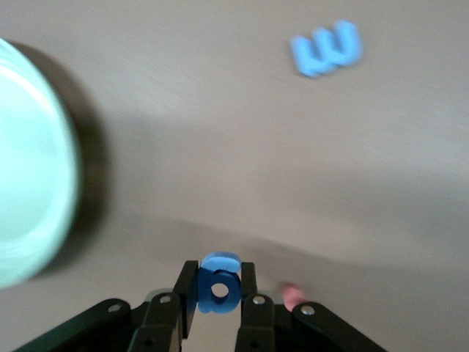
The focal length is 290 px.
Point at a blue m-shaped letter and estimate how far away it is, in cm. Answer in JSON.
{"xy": [342, 50], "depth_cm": 17.8}
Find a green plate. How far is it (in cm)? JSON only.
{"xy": [39, 161], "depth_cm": 22.1}
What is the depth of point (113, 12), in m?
0.202
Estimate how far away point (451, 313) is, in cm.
19.7
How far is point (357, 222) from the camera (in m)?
0.198
